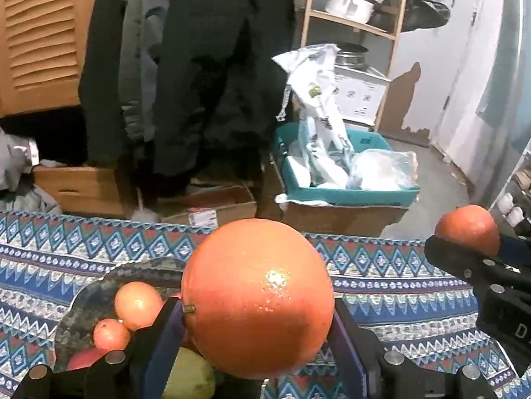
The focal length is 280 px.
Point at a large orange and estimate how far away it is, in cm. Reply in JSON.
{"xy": [255, 286], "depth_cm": 9.1}
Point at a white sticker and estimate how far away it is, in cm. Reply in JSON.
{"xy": [204, 218], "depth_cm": 76.1}
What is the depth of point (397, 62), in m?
1.322
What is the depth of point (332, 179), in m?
0.628
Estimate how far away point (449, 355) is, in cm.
32.5
